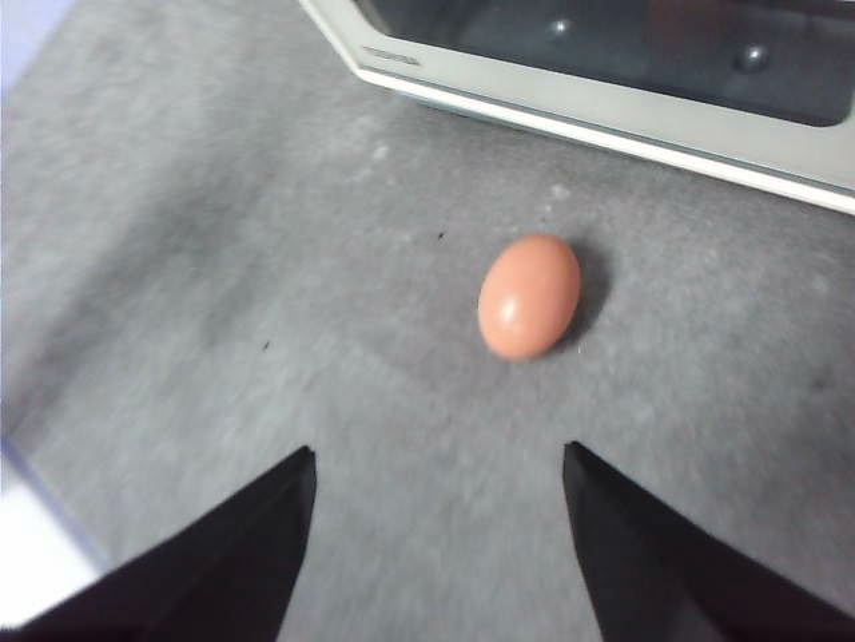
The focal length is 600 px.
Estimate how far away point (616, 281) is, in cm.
28.4
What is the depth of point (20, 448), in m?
0.414
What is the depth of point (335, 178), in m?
0.384
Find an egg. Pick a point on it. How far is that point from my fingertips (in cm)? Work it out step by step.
Where the fingertips would meet: at (442, 463), depth ≈ 12.3 cm
Egg: at (532, 284), depth ≈ 26.2 cm
Ahead = object depth - fingertip depth = 26.2 - 12.3 = 13.9 cm
Right of the fingertips ≈ 4.0 cm
Down from the fingertips ≈ -4.5 cm
Total distance = √(ahead² + right² + down²) = √(13.9² + 4.0² + (-4.5)²) = 15.1 cm
